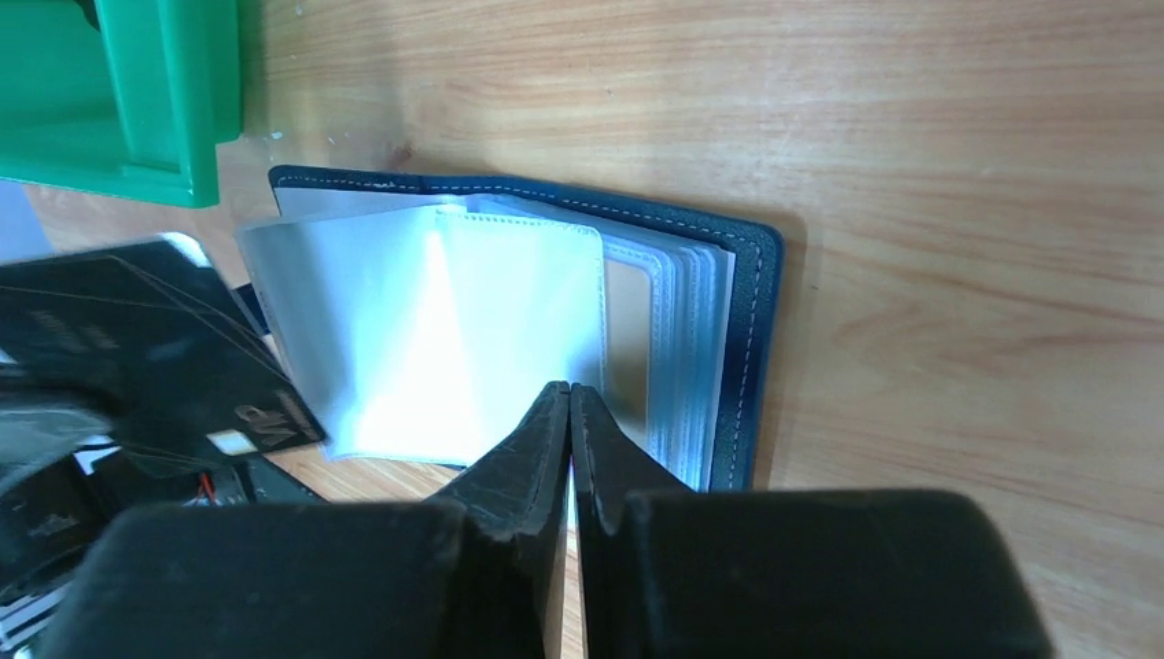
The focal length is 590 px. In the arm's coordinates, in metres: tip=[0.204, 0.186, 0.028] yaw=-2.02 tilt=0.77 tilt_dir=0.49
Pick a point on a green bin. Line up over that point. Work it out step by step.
Green bin: at (118, 78)
Going straight down, the gripper lands at: (601, 365)
Error right in the image ≈ -0.156 m
Error up in the image ≈ 0.072 m
Image right, in the arm's axes = (cos(yaw), sin(yaw)) = (cos(-2.02), sin(-2.02)) = (-0.434, -0.901)
Image up, in the arm's axes = (-sin(yaw), cos(yaw)) = (0.901, -0.434)
Move = error right × image right + error up × image up = -0.156 × (-0.434, -0.901) + 0.072 × (0.901, -0.434) = (0.133, 0.109) m
Goal = tip + move = (0.204, 0.186) + (0.133, 0.109) = (0.337, 0.295) m
Distance to move = √(0.133² + 0.109²) = 0.172 m
Lined up before the move (within 0.02 m)? 0.172 ≥ 0.02, so no
